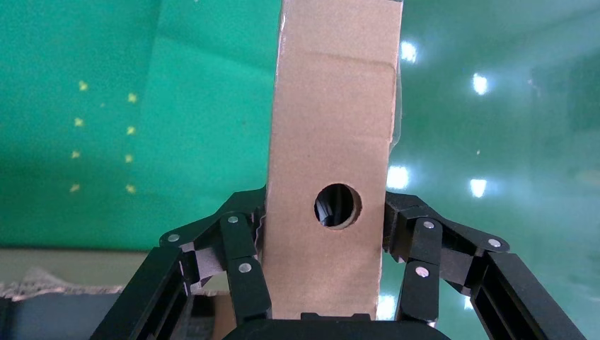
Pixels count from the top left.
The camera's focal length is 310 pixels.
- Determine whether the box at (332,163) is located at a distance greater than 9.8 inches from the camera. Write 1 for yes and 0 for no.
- 0
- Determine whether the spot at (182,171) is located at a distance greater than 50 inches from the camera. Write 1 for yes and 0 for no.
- 0
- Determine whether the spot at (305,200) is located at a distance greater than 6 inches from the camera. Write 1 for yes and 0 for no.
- 0
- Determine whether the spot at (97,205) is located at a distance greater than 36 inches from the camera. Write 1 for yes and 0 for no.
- 0
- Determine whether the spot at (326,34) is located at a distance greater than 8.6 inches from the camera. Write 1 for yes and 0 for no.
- 0
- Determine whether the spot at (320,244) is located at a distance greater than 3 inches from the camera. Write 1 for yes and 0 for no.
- 1
